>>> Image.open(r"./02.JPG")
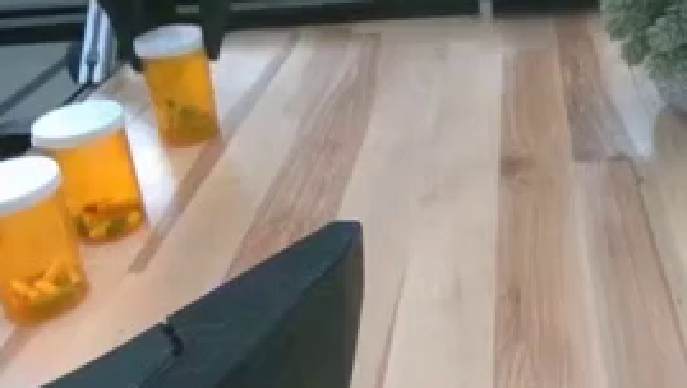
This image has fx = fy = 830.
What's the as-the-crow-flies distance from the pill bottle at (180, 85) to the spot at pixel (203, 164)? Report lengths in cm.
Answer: approximately 5.8 cm
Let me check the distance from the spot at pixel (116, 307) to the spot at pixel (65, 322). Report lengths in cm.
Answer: approximately 2.2 cm
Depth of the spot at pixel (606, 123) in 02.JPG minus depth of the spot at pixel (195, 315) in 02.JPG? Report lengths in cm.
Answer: approximately 42.7 cm
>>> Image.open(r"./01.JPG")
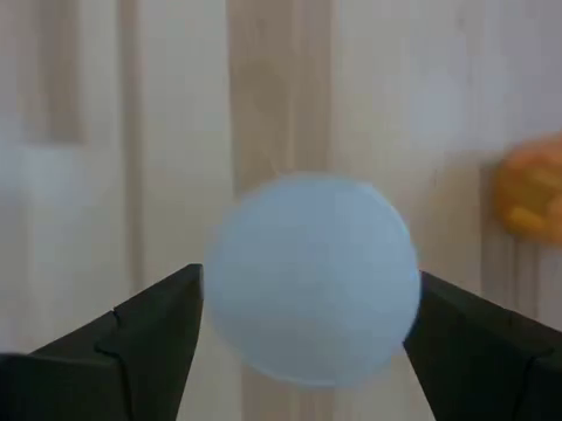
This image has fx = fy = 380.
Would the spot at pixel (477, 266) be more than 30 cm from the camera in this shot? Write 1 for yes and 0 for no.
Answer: 0
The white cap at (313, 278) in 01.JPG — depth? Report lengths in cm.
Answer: approximately 8.5 cm
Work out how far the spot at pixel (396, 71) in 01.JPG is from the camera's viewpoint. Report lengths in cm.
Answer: approximately 14.7 cm
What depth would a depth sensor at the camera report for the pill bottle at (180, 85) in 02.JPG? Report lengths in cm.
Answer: approximately 56.4 cm
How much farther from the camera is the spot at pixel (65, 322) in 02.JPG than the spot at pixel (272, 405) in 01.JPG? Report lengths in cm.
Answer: 26.3 cm
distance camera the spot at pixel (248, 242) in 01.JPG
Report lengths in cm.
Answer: approximately 8.6 cm
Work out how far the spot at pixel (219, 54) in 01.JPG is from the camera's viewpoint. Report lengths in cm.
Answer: approximately 15.1 cm
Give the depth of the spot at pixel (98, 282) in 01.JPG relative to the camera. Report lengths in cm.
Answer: approximately 15.6 cm
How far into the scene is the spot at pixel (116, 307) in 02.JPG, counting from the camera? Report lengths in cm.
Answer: approximately 42.0 cm
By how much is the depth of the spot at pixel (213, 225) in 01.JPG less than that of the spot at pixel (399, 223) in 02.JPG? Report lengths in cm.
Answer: 29.3 cm
